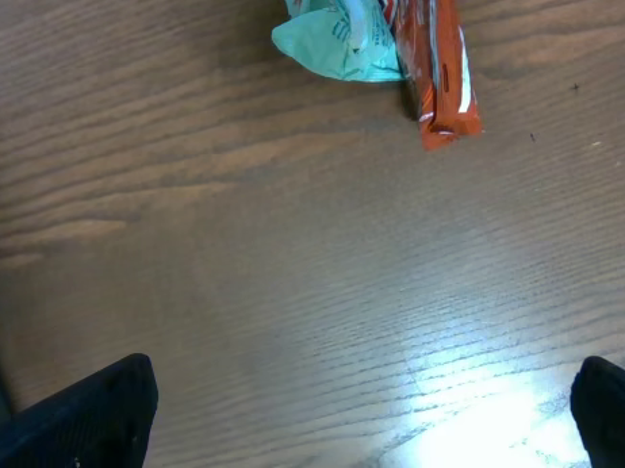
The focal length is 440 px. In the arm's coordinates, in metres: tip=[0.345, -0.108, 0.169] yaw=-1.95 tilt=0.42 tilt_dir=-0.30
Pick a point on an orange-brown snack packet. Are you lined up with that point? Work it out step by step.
Orange-brown snack packet: pixel (418, 6)
Going straight down, the gripper lands at: (367, 269)
Gap right in the image ~ 0.026 m
Gap up in the image ~ 0.146 m
Image right, in the arm's axes = (cos(yaw), sin(yaw)) = (cos(-1.95), sin(-1.95)) = (-0.370, -0.929)
Image up, in the arm's axes = (-sin(yaw), cos(yaw)) = (0.929, -0.370)
Move = gap right * image right + gap up * image up = 0.026 * (-0.370, -0.929) + 0.146 * (0.929, -0.370) = (0.126, -0.078) m
Target = tip + move = (0.345, -0.108) + (0.126, -0.078) = (0.471, -0.186) m
Length of the move = sqrt(0.126**2 + (-0.078)**2) = 0.148 m
Lined up (within 0.02 m)? 0.148 >= 0.02, so no
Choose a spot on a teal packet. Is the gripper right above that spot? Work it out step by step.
Teal packet: pixel (334, 37)
Going straight down, the gripper lands at: (367, 269)
Gap right in the image ~ -0.018 m
Gap up in the image ~ 0.124 m
Image right, in the arm's axes = (cos(yaw), sin(yaw)) = (cos(-1.95), sin(-1.95)) = (-0.370, -0.929)
Image up, in the arm's axes = (-sin(yaw), cos(yaw)) = (0.929, -0.370)
Move = gap right * image right + gap up * image up = -0.018 * (-0.370, -0.929) + 0.124 * (0.929, -0.370) = (0.122, -0.029) m
Target = tip + move = (0.345, -0.108) + (0.122, -0.029) = (0.467, -0.137) m
Length of the move = sqrt(0.122**2 + (-0.029)**2) = 0.125 m
Lined up (within 0.02 m)? 0.125 >= 0.02, so no
